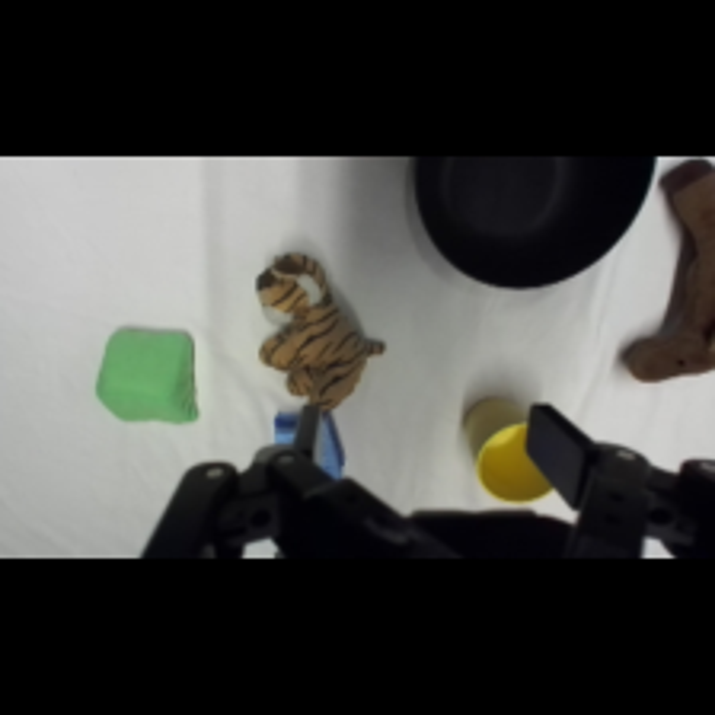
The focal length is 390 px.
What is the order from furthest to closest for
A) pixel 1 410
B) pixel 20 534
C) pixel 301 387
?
pixel 20 534
pixel 1 410
pixel 301 387

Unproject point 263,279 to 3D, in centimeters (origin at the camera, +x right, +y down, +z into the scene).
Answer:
(-8.3, -7.2, 33.5)

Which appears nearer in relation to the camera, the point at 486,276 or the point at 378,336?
the point at 486,276

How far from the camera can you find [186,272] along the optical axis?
0.38 m

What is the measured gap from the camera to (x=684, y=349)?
0.34 metres

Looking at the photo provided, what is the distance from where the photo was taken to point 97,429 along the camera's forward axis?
429mm

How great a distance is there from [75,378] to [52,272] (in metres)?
0.11

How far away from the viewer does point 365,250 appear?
14.43 inches

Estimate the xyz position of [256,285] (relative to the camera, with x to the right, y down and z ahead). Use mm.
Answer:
(-89, -68, 339)

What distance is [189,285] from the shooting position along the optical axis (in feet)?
1.25

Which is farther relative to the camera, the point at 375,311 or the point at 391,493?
the point at 391,493

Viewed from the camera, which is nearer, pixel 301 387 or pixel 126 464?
pixel 301 387

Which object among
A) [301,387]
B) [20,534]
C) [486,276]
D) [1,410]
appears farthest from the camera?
[20,534]

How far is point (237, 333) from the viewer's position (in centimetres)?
39.4

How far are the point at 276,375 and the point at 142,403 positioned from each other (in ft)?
0.43

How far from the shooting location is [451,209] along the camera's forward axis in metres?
0.35

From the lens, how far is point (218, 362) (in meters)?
0.40

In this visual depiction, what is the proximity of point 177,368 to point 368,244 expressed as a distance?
0.727 feet

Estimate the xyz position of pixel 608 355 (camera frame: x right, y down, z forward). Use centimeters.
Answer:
(25.2, -0.7, 39.0)

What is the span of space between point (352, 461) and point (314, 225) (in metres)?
0.25

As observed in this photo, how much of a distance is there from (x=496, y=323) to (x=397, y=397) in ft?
0.41

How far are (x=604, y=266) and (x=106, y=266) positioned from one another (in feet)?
1.57

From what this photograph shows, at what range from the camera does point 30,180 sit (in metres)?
0.35
